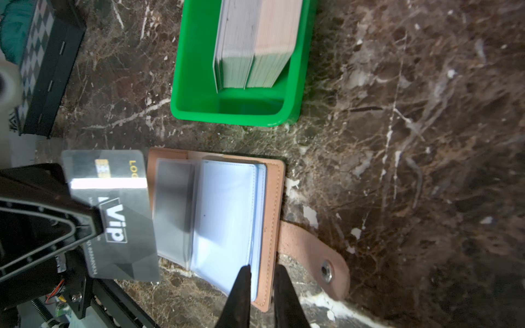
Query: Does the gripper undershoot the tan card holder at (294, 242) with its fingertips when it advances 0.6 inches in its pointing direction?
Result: yes
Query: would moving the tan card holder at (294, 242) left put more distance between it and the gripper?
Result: no
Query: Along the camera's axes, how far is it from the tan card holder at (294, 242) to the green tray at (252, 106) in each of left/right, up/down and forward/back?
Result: left by 1.2 inches; up by 3.7 inches; forward by 0.9 inches
